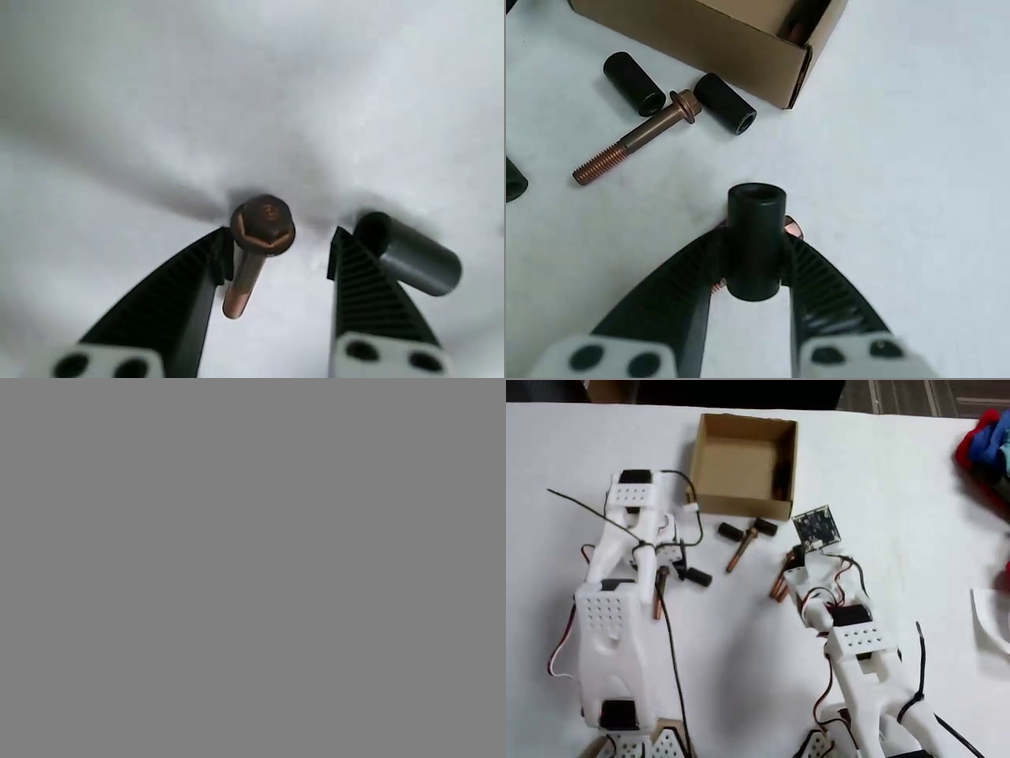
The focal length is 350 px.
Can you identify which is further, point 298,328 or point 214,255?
point 298,328

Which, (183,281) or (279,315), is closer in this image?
(183,281)

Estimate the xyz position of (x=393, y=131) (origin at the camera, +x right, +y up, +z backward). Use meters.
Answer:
(0.043, 0.018, -0.109)

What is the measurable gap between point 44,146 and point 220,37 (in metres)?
0.068

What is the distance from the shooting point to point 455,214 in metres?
0.133

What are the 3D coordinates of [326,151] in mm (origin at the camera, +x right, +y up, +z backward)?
(24, 12, -114)

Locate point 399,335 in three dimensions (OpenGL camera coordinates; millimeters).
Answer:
(34, -34, -83)

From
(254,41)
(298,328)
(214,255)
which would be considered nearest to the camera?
(254,41)

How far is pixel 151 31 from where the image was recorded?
9.1 centimetres

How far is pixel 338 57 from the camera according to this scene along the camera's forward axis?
9.6cm

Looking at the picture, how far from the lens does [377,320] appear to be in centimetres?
8.8

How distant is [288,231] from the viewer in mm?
122

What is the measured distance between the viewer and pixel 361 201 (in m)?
0.130

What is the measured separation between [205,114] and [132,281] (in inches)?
3.77

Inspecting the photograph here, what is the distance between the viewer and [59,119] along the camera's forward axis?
10.9 centimetres

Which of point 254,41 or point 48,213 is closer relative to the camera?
point 254,41

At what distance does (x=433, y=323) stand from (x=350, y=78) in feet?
0.467

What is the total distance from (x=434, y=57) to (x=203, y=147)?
2.77 inches

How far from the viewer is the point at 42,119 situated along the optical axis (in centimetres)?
10.9

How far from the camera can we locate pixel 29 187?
0.126m

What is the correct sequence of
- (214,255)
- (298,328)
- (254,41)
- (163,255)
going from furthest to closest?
(298,328)
(163,255)
(214,255)
(254,41)

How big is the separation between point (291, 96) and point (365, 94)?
0.021m

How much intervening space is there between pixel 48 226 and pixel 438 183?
0.146 meters
